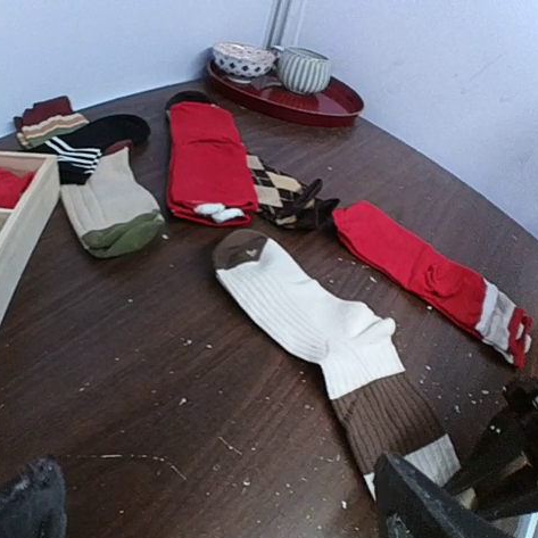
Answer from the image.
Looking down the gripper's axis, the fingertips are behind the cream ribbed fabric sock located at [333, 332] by 8in.
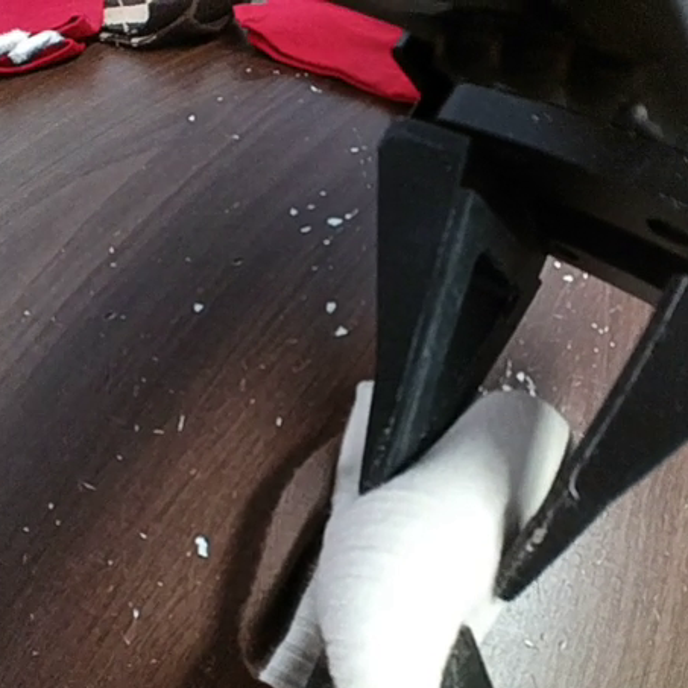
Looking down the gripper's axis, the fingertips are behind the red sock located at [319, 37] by 9in.
